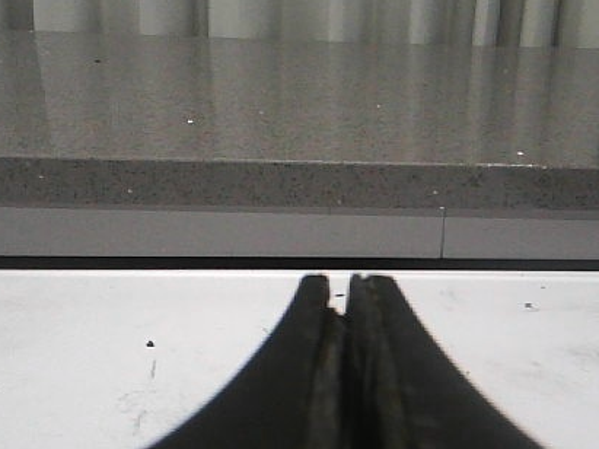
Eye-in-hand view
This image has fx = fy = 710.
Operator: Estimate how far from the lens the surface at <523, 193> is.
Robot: The depth is 58.1 centimetres.
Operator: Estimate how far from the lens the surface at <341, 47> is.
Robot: The depth is 110.8 centimetres.
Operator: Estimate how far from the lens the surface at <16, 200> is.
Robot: The depth is 59.7 centimetres.
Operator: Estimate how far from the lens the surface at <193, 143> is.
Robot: The depth is 61.9 centimetres.
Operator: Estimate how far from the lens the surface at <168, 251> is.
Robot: The depth is 61.6 centimetres.
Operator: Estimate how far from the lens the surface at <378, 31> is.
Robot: The depth is 119.1 centimetres.
